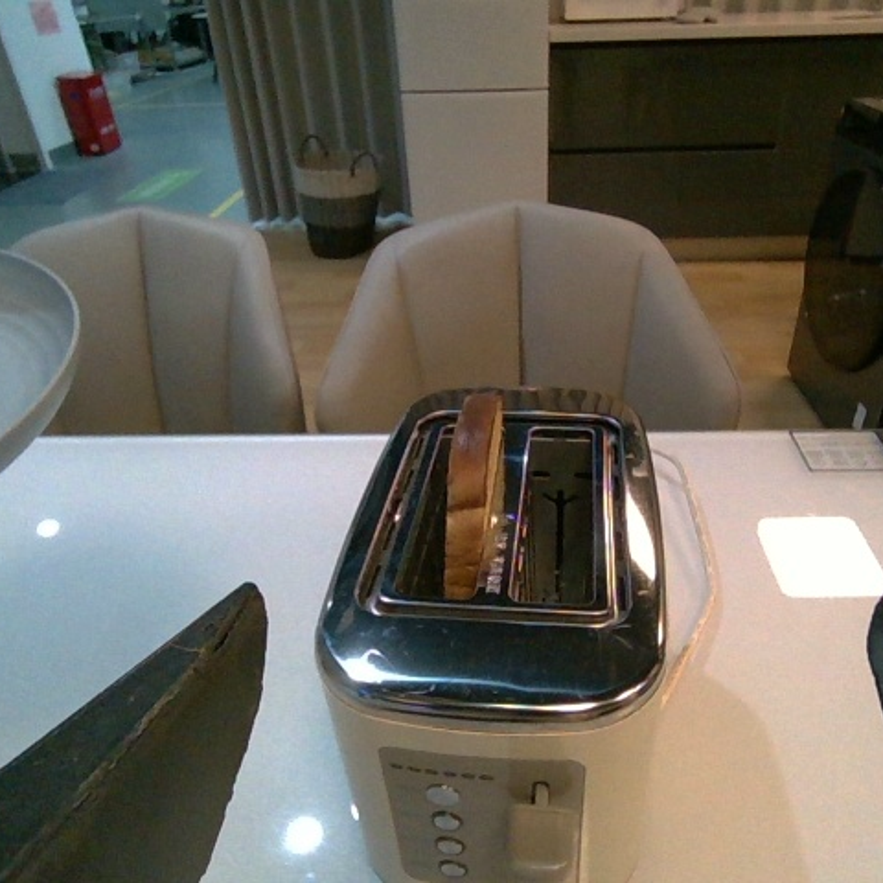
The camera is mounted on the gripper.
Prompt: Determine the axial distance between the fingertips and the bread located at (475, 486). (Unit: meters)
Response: 0.214 m

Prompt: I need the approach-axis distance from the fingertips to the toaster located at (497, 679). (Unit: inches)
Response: 4.9 in

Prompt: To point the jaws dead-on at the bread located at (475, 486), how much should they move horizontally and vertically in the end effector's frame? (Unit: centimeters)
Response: left 2.3 cm, down 11.8 cm

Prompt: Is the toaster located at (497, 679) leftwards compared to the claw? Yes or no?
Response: yes

